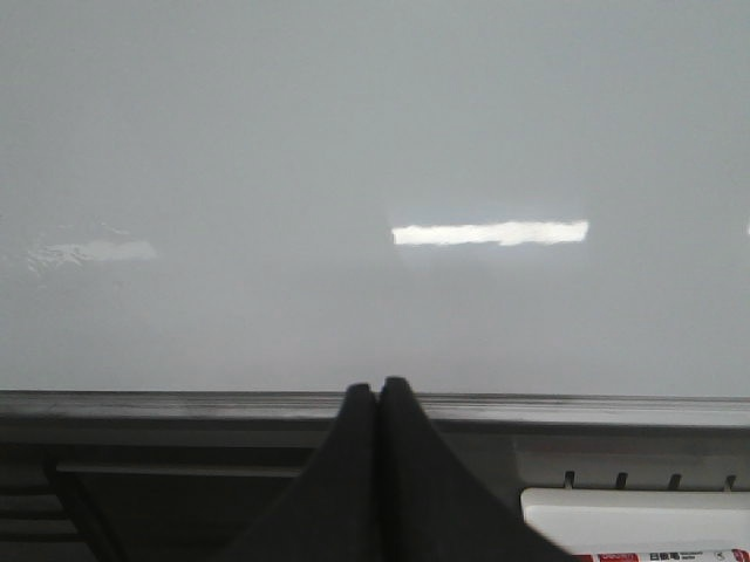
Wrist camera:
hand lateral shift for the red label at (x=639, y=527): right 205 millimetres
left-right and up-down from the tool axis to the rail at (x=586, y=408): right 133 millimetres, down 139 millimetres
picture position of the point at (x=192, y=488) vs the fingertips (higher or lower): lower
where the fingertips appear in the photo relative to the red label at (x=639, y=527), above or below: above
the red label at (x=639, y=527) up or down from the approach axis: down
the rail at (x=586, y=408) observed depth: 364 millimetres
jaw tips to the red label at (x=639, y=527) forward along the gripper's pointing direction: 250 millimetres
